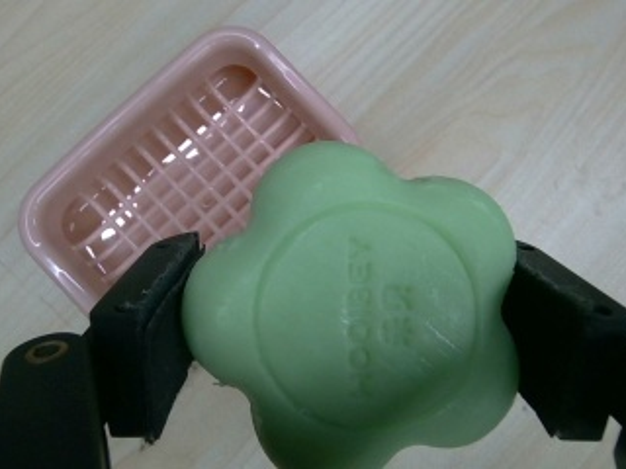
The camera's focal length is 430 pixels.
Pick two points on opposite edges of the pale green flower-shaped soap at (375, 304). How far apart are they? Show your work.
True span ≈ 5.7 cm
Edges: (184, 304), (499, 304)
Span in the image = 499 − 184 = 315 px
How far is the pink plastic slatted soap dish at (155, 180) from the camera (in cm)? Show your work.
True span ≈ 12.0 cm
Edges: (44, 268), (297, 74)
Span in the image = √((297 − 44)² + (268 − 74)²) = 319 px
Depth = focal length × true span ÷ span in the image = 430 × 12.0 ÷ 319 = 16.2 cm
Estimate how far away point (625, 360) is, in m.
0.068
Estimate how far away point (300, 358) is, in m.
0.072
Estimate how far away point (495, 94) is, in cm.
19.9
